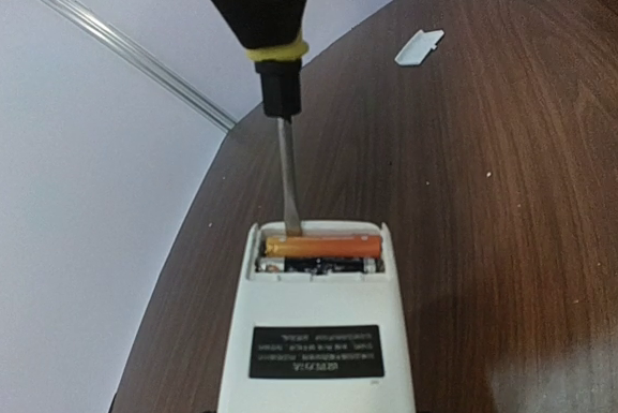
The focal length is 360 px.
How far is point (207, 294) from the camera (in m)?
0.377
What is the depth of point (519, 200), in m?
0.157
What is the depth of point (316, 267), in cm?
12.5
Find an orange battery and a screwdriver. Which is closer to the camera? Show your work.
Orange battery: at (362, 245), depth ≈ 13.0 cm
Screwdriver: at (262, 8), depth ≈ 8.1 cm
Depths: 8.1 < 13.0
Closer to the camera: screwdriver
